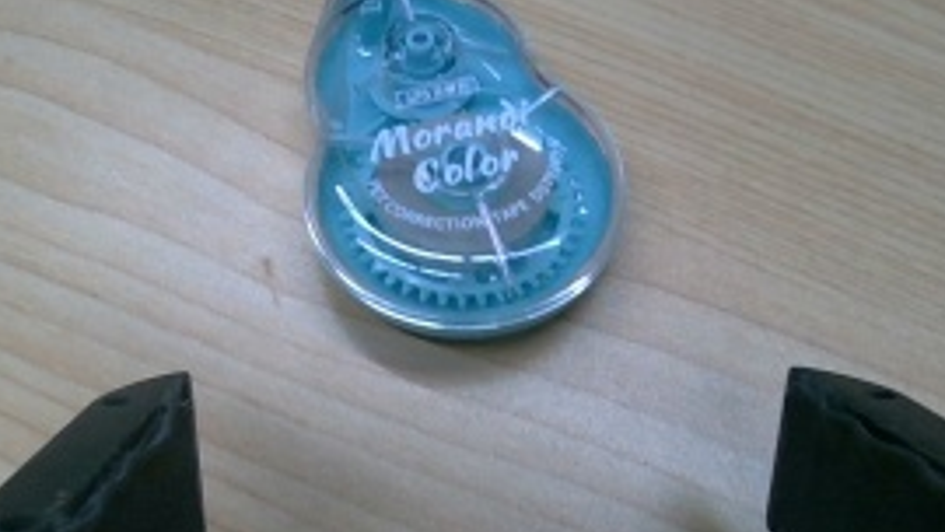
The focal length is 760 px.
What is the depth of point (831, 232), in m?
0.133
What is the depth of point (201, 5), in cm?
15.9
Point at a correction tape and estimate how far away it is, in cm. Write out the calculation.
Pixel: (463, 183)
Edge pixels: (320, 140), (607, 140)
Apparent span = 607 - 320 = 287 px
True span ≈ 4.7 cm
Depth = focal length · true span / apparent span = 760 · 4.7 / 287 = 12.4 cm
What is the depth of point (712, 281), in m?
0.129
